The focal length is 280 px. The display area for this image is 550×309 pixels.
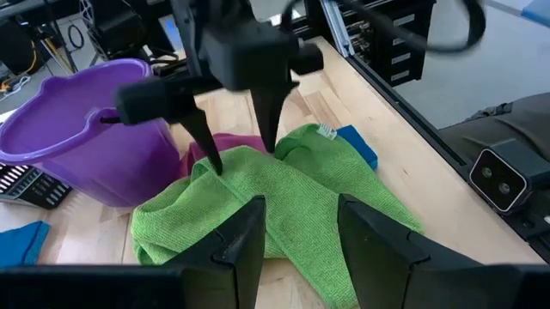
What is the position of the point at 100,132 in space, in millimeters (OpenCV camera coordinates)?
(-154, -21, 240)

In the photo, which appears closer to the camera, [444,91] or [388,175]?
[388,175]

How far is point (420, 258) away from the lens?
6.0cm

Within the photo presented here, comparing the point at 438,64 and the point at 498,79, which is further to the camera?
the point at 438,64

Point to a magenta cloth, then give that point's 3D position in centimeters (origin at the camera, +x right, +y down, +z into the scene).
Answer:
(225,139), at (-6.7, -2.3, 36.0)

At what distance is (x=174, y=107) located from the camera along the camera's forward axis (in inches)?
8.57

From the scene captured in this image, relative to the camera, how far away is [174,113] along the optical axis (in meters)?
0.217

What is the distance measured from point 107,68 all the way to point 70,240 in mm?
217

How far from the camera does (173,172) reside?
0.341 meters

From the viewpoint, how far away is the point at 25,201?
13.94 inches

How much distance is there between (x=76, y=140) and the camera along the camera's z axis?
0.231 metres

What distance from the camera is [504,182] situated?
0.716 feet

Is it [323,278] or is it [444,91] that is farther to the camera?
[444,91]

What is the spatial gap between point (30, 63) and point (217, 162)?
15.129ft

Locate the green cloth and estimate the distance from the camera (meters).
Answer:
(275, 206), 0.263 meters

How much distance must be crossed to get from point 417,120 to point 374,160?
0.090 meters

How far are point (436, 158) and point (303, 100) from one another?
0.651ft

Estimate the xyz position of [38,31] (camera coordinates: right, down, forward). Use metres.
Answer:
(-0.809, -0.426, 0.931)

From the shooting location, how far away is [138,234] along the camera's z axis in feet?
0.786
